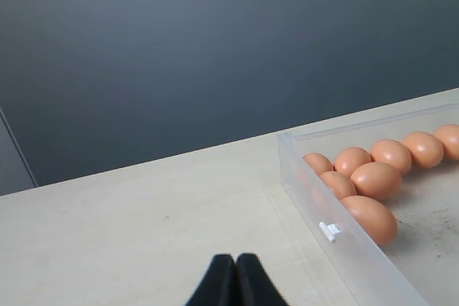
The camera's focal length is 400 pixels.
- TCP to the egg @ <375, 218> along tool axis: 219 millimetres
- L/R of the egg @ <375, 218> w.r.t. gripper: right
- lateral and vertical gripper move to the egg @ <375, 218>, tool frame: right: 126 millimetres; down: 86 millimetres
